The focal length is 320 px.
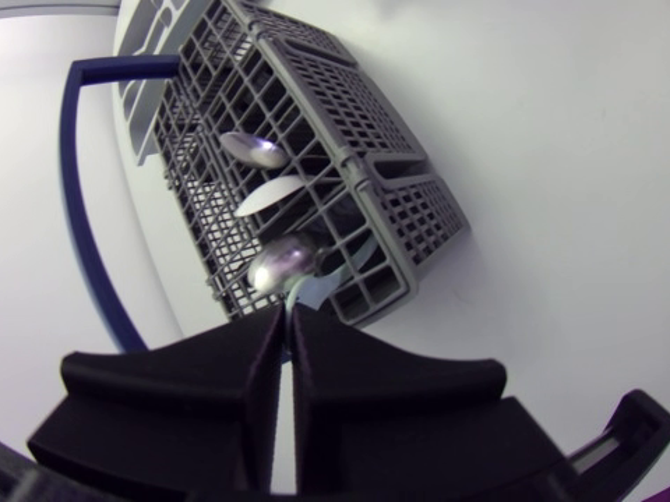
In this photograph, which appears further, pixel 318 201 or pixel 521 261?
pixel 521 261

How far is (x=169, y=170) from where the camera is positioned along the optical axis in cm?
22.6

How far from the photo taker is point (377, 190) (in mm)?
142

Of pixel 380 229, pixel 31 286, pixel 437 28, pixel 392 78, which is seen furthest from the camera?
pixel 31 286

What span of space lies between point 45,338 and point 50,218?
0.27 metres

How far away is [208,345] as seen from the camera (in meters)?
0.06

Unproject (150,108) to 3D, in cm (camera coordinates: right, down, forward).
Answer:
(-30.1, -23.6, 41.9)

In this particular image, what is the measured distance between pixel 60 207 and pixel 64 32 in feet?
2.53

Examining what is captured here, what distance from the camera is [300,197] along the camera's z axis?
0.15m

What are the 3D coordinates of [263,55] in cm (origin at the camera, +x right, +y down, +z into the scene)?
(-3.5, -10.3, 14.0)

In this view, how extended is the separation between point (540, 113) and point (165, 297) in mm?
705

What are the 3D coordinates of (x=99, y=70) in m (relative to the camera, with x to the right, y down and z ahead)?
(-0.148, -0.116, 0.136)

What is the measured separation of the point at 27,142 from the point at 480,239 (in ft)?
3.02

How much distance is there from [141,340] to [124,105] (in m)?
0.54

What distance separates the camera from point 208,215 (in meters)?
0.20

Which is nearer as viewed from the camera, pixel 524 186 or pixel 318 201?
pixel 318 201

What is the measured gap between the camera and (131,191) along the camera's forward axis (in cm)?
61.7

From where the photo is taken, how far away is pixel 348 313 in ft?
0.47

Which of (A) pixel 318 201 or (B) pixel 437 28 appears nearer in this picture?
(A) pixel 318 201

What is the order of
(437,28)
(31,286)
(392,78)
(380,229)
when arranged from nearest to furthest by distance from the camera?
(380,229) < (437,28) < (392,78) < (31,286)

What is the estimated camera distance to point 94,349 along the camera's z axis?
1.512 feet

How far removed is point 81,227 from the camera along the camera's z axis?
4.05 inches

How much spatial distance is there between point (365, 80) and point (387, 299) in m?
0.17
